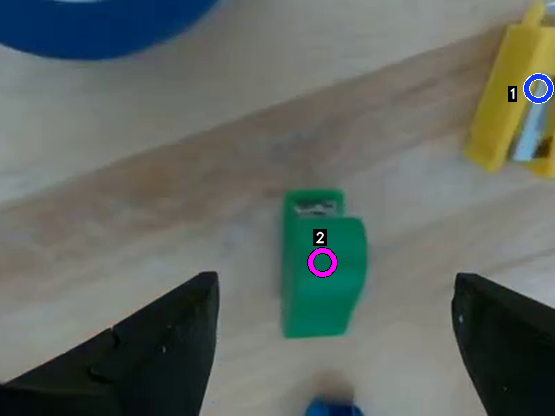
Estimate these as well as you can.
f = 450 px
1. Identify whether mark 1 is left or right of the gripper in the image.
Right
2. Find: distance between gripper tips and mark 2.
0.8 centimeters
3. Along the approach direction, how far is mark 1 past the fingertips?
1.6 centimeters
